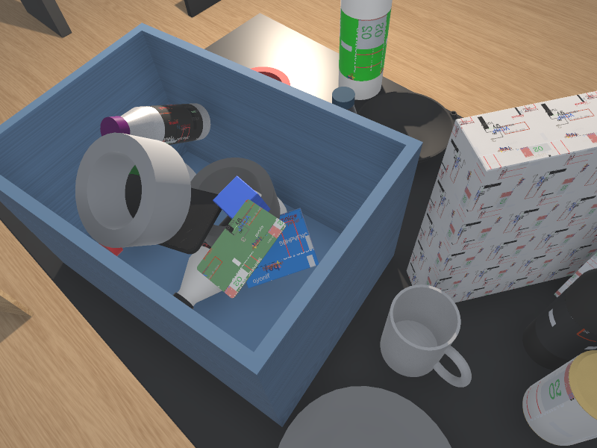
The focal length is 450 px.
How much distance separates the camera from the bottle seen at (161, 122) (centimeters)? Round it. 50 centimetres
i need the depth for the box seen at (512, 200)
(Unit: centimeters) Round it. 38 centimetres
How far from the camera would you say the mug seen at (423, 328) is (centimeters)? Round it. 55 centimetres
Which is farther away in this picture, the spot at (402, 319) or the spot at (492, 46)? The spot at (492, 46)
